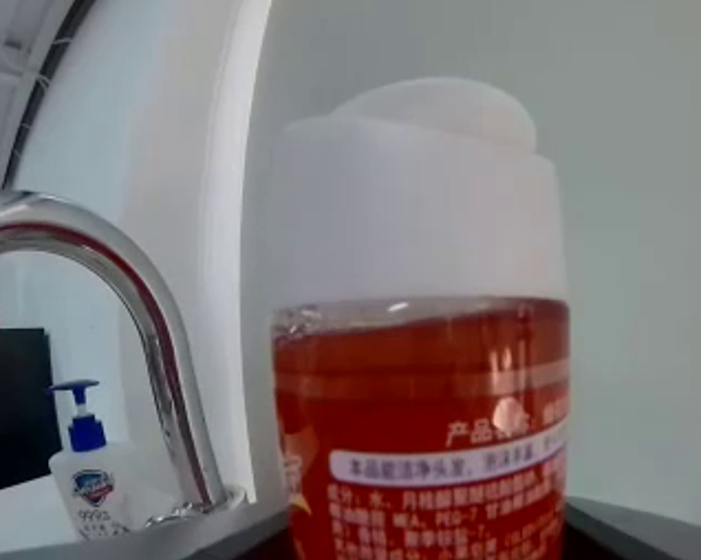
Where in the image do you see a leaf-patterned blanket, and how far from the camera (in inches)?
No leaf-patterned blanket in view, so I can't say.
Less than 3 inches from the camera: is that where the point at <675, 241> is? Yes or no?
No.
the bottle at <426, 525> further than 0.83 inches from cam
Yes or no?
Yes.
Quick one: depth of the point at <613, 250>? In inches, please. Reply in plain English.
From the viewpoint of this photo, the point at <613, 250> is 8.7 inches away.
